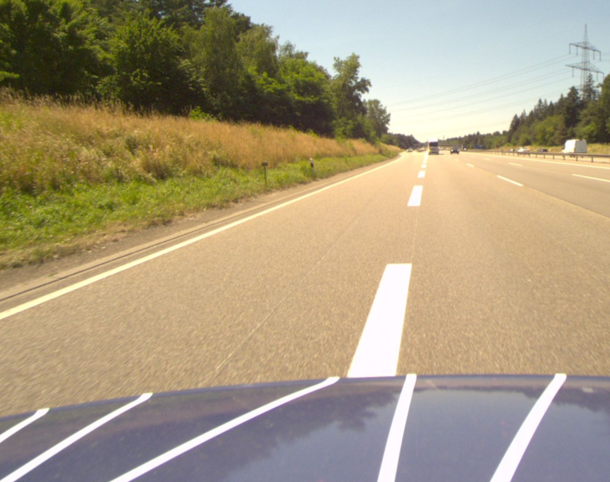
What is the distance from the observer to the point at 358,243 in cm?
782

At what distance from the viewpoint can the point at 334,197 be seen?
49.8ft

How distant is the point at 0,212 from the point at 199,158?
23.6 ft

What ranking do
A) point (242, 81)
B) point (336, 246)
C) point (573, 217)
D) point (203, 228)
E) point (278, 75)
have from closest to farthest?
1. point (336, 246)
2. point (573, 217)
3. point (203, 228)
4. point (242, 81)
5. point (278, 75)

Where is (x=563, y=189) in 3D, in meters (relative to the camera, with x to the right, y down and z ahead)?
(8.67, -1.54, 13.31)

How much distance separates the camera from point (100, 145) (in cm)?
1328

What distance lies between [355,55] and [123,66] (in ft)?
143

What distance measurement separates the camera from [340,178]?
2467cm

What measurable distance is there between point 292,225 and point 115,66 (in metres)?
34.8

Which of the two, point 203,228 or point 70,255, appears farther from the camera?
point 203,228

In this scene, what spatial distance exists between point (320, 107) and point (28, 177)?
136 ft

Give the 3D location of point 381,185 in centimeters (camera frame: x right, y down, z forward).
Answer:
(342, -239, 1915)

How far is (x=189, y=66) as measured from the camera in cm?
4061

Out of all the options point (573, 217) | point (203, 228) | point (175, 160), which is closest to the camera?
point (573, 217)

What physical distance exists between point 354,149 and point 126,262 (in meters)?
39.7

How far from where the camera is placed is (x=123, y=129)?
50.0 feet

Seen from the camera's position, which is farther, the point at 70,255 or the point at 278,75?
the point at 278,75

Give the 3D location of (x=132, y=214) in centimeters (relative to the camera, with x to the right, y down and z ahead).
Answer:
(-353, -67, 1075)

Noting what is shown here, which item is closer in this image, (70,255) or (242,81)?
(70,255)

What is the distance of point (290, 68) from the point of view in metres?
51.0

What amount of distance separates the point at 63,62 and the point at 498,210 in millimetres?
31073

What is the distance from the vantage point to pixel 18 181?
382 inches

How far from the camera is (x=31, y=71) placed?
1219 inches
